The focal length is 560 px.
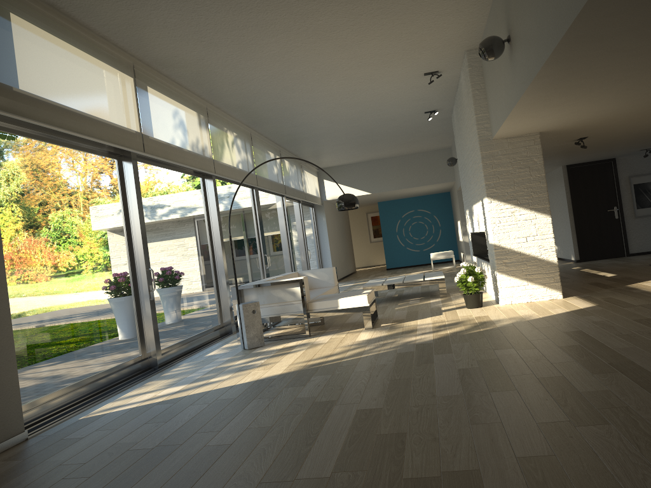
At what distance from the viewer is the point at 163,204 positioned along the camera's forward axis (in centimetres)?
611

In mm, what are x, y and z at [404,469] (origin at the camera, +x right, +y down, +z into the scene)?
(319, 947, 2294)

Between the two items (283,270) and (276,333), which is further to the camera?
(283,270)

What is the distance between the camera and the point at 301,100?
7.91m

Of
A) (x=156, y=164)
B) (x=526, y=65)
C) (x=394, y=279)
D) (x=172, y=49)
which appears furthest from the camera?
(x=394, y=279)

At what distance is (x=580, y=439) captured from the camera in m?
2.36

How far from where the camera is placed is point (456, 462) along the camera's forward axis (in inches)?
90.3

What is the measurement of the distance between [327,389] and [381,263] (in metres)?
18.2

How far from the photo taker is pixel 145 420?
11.7ft

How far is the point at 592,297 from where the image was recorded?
628 centimetres

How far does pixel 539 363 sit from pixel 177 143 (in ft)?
14.5

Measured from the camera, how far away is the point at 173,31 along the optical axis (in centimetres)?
506

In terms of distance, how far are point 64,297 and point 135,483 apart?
2.30 m

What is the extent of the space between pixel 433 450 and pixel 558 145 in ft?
21.9

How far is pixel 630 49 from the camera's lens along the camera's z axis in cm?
366

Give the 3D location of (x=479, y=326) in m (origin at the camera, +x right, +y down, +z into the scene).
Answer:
(1.48, 0.86, 5.42)

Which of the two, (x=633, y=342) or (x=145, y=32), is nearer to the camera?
(x=633, y=342)

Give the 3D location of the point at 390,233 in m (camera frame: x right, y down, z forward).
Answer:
(2.06, -0.10, 17.96)

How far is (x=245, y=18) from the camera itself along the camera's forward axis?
4.99 meters

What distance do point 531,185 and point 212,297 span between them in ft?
13.4

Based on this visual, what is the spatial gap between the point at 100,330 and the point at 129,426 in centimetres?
153

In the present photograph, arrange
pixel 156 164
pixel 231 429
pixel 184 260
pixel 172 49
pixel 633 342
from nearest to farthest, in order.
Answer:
1. pixel 231 429
2. pixel 633 342
3. pixel 172 49
4. pixel 156 164
5. pixel 184 260

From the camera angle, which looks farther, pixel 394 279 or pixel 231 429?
pixel 394 279
